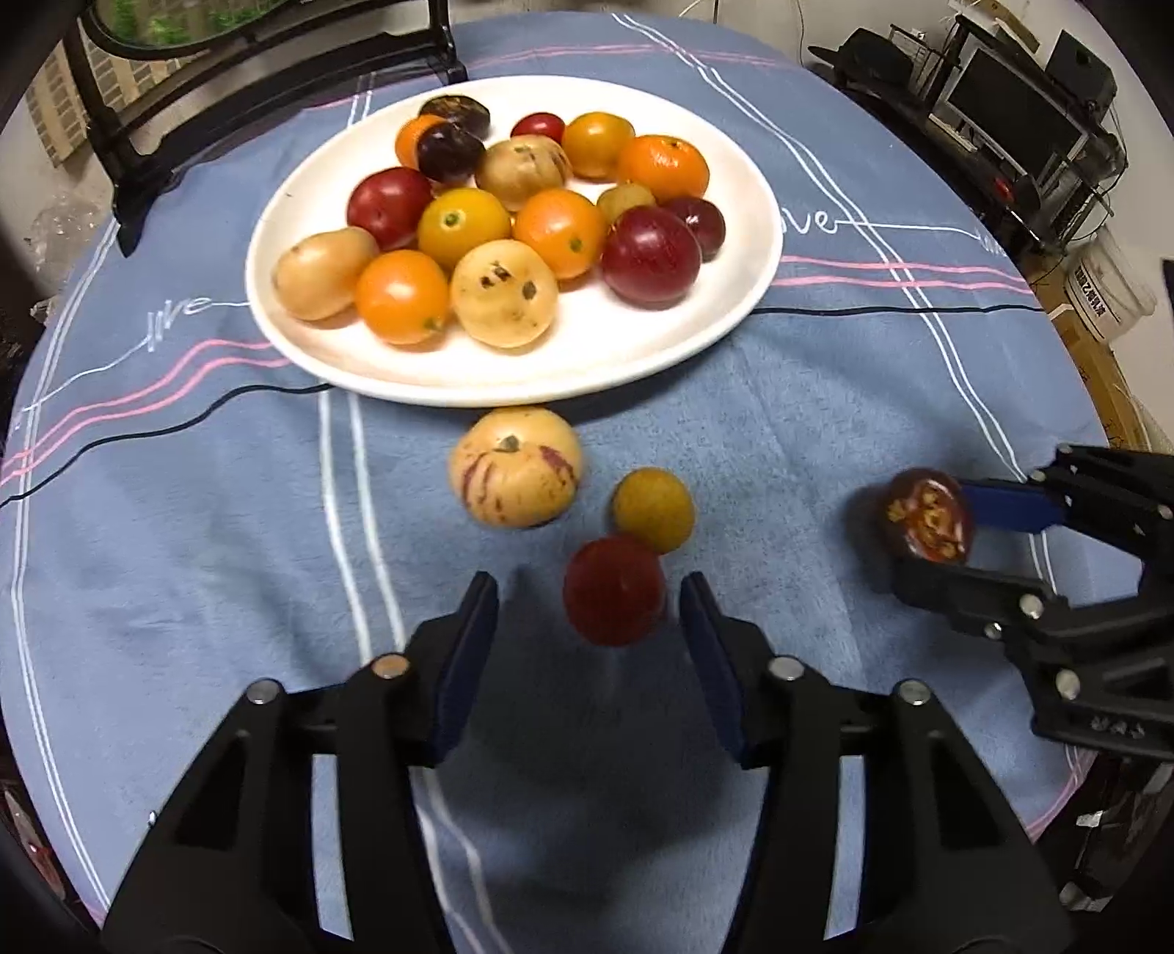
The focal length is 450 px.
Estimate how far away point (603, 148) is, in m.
0.19
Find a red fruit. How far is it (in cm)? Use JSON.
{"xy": [613, 589], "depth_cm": 11.9}
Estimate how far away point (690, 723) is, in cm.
12.5
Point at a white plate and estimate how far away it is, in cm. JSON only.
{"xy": [660, 352], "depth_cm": 13.6}
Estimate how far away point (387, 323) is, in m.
0.14
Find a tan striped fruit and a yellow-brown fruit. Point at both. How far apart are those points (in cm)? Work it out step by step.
Tan striped fruit: at (515, 478), depth: about 12.5 cm
Yellow-brown fruit: at (652, 509), depth: about 13.5 cm
Difference in the image plane: about 4.1 cm
Depth difference = 13.5 - 12.5 = 1.0 cm
Straight-line distance = sqrt(difference in the image plane^2 + depth difference^2) = sqrt(4.1^2 + 1.0^2) = 4.2 cm
